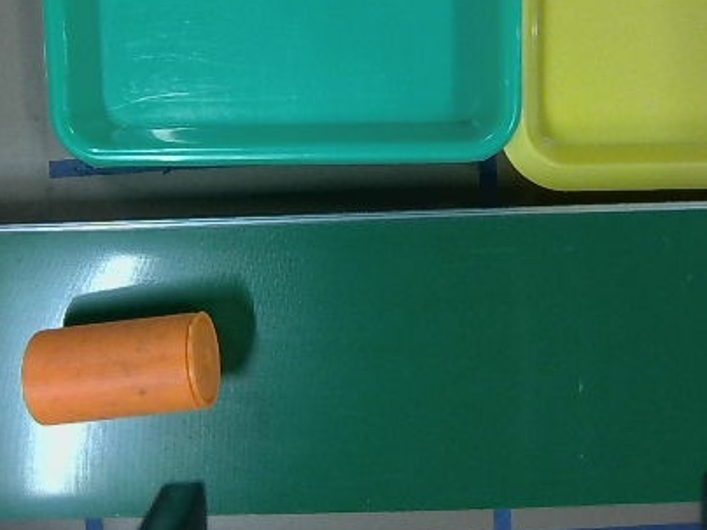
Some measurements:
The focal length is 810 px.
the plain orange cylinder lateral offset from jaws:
11.9 centimetres left
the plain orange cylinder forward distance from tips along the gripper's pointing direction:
21.2 centimetres
